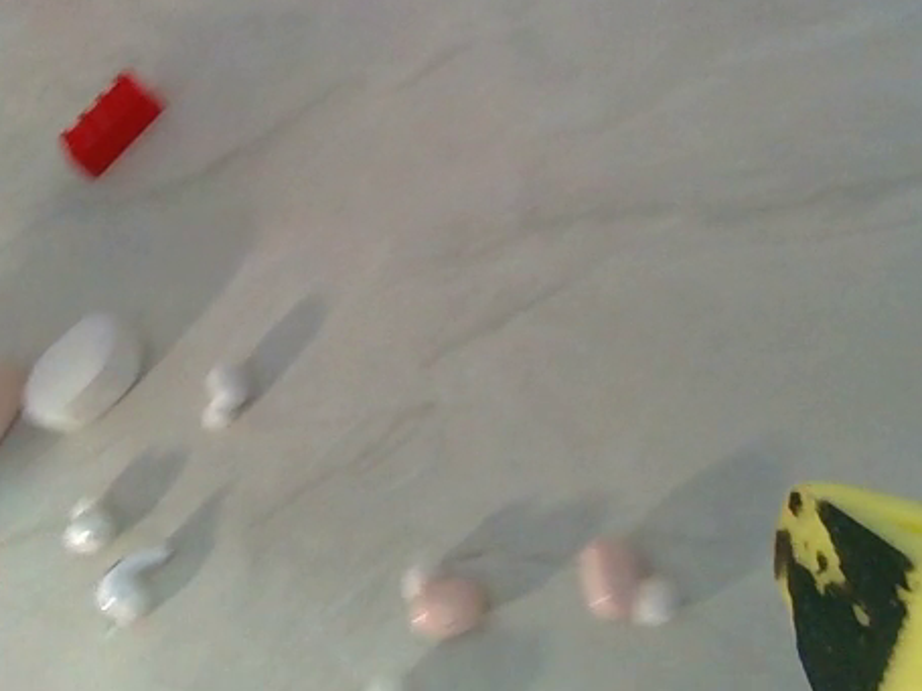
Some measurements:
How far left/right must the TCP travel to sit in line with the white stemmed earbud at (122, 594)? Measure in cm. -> left by 9.9
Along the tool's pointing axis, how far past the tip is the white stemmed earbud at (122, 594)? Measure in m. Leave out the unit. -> 0.148
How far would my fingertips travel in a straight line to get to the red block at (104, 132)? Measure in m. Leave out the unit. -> 0.430
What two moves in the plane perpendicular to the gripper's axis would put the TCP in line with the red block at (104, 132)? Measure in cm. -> left by 16.3, down by 8.8
